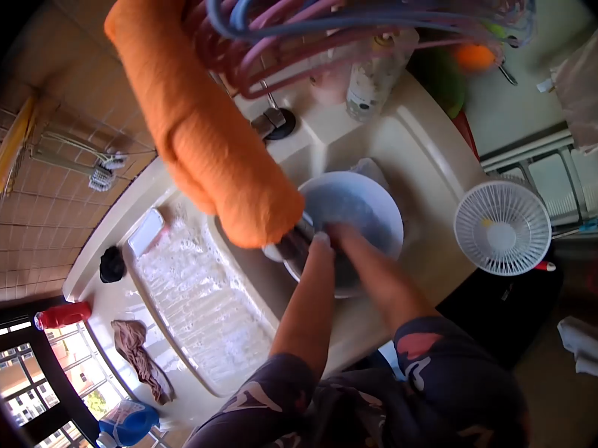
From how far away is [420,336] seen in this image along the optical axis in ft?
0.752

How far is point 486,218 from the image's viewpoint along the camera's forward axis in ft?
1.044

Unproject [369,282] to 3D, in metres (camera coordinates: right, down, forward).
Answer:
(0.125, 0.104, 0.387)

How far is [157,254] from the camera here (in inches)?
19.62

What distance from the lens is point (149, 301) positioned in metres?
0.487

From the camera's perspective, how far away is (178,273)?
48.6 centimetres

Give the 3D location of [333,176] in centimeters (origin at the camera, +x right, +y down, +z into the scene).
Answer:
(8.1, -11.2, 53.6)

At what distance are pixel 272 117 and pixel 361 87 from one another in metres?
0.177

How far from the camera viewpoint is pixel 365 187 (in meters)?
0.520

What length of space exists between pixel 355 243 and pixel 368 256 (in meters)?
0.056

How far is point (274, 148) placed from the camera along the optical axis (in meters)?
0.457

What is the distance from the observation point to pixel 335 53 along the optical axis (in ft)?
1.069

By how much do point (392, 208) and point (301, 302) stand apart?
28.2 cm

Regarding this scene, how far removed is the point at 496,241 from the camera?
321 millimetres

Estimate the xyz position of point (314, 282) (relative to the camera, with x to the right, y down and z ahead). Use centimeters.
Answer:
(2.6, 10.2, 39.4)

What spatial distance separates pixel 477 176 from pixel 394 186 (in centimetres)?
24.6
